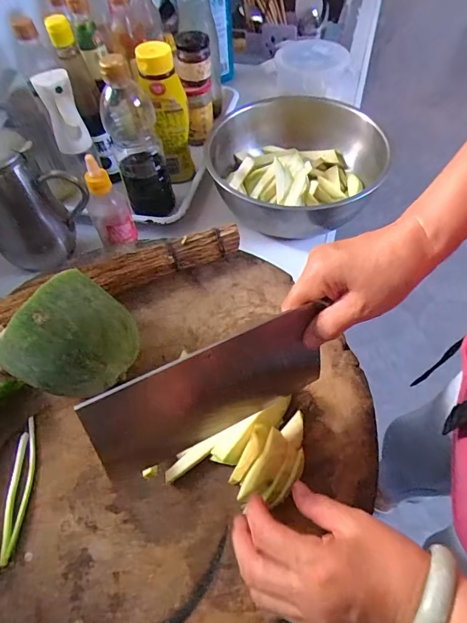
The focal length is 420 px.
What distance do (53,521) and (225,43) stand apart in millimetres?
921

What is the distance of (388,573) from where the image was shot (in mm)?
267

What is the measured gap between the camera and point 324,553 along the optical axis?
274 millimetres

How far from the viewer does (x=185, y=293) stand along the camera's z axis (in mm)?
516

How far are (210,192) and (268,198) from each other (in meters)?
0.099

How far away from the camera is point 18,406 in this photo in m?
0.427

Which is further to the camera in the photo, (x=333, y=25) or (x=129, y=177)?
(x=333, y=25)

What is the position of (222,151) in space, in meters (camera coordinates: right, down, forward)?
(-0.019, -0.278, 0.724)

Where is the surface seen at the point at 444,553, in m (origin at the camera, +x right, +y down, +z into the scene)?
(0.141, 0.160, 0.277)

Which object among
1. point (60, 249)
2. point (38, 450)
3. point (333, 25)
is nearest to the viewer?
point (38, 450)

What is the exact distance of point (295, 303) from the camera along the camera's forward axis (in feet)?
1.107

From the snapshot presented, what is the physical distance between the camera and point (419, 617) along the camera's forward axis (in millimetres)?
255

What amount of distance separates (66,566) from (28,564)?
3.3cm

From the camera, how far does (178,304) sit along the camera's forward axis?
0.511 m

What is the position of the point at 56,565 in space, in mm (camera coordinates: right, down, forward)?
(-152, 218, 359)

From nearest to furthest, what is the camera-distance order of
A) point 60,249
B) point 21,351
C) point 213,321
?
point 21,351
point 213,321
point 60,249

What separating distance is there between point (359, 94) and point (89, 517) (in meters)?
0.951

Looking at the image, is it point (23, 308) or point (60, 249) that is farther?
point (60, 249)

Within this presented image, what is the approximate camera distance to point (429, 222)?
11.86 inches

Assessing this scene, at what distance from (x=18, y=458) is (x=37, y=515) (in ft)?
0.194

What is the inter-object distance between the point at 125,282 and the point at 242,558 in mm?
323

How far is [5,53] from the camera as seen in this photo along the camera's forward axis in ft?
2.286

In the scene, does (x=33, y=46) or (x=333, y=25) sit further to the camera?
(x=333, y=25)
